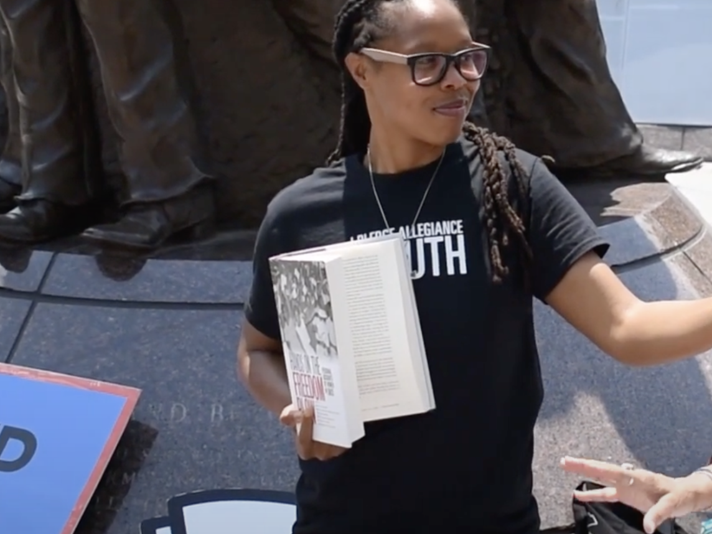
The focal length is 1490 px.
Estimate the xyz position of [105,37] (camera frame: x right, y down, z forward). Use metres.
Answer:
(-0.62, -0.57, 3.76)

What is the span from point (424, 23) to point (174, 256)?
1773 mm

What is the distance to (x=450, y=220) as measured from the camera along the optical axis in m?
2.09

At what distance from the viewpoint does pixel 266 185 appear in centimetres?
404

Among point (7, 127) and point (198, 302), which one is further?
point (7, 127)

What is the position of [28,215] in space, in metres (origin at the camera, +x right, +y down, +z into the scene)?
(-0.83, -0.13, 3.92)

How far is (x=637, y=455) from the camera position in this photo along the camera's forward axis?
3.41 metres

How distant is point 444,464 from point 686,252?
6.84 feet

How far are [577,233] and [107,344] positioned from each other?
67.2 inches

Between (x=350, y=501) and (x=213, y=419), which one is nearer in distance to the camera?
(x=350, y=501)

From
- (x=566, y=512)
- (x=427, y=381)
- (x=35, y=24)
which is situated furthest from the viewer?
(x=35, y=24)

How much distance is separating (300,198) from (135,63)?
1708 mm

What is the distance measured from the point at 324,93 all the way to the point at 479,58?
194cm

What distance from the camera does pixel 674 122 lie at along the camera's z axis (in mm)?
9509

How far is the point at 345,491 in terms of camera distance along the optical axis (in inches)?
83.0

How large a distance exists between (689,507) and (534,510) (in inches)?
9.0

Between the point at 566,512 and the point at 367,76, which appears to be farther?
the point at 566,512

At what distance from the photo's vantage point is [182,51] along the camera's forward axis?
3937 millimetres

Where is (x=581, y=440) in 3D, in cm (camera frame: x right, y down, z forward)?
(52, 40, 342)

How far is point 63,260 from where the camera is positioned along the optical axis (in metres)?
3.79

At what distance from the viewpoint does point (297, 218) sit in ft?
7.18

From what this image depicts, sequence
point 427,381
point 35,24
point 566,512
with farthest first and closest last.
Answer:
point 35,24, point 566,512, point 427,381

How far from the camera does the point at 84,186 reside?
4044mm
